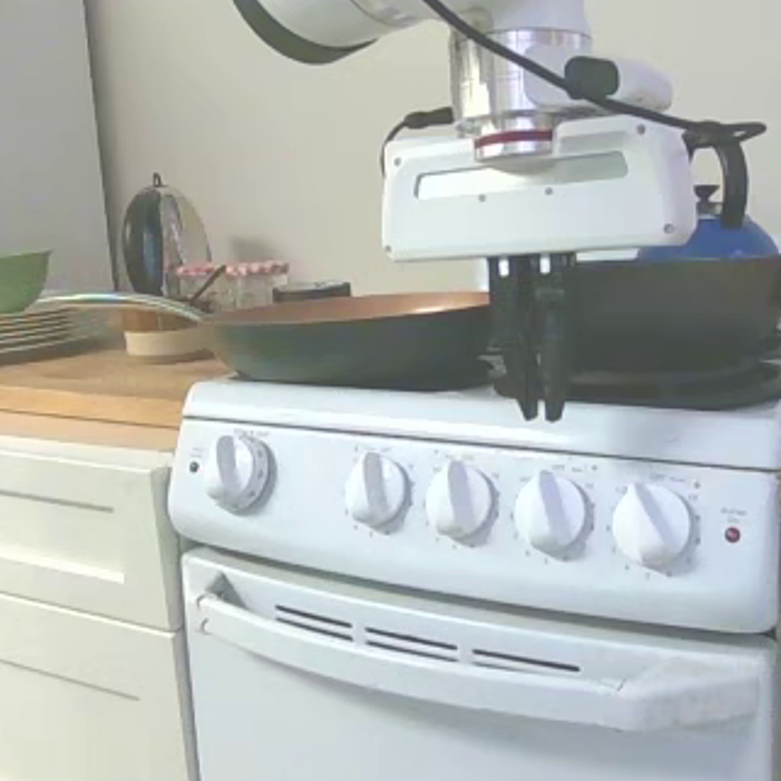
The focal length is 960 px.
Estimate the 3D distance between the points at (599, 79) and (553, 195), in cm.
7.2
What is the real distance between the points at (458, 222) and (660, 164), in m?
0.13
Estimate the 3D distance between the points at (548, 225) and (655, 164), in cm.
7.4
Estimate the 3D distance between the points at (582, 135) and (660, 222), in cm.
6.7
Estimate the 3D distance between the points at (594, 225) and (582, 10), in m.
0.13
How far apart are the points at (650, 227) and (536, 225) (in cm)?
7.0
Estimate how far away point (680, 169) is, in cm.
53.0
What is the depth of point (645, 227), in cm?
53.0
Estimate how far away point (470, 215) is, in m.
0.59
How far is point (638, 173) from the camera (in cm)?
53.0
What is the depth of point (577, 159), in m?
0.55
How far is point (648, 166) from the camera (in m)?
0.53
